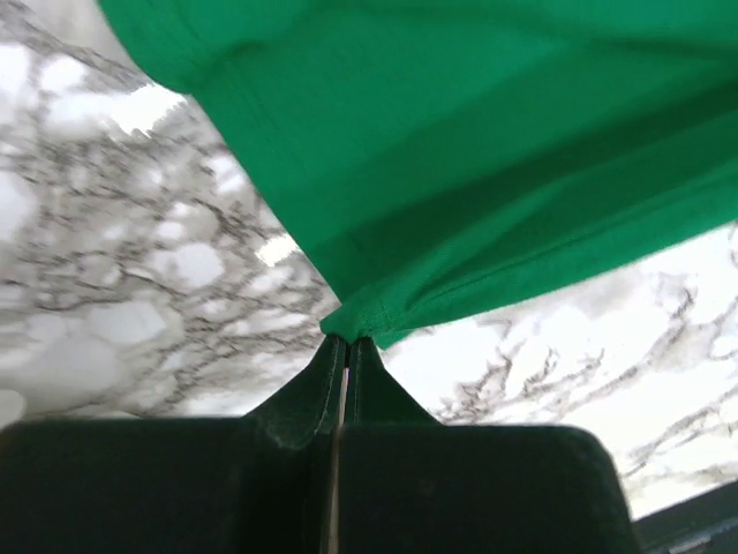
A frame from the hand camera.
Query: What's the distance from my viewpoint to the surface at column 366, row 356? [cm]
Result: Around 11.4 centimeters
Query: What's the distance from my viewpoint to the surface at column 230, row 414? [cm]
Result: Around 24.2 centimeters
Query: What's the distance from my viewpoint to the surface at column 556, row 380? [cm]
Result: Around 26.2 centimeters
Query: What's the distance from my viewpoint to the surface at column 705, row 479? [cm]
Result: Around 34.1 centimeters
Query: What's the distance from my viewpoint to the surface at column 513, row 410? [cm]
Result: Around 27.1 centimeters
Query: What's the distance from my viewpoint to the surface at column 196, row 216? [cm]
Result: Around 18.4 centimeters
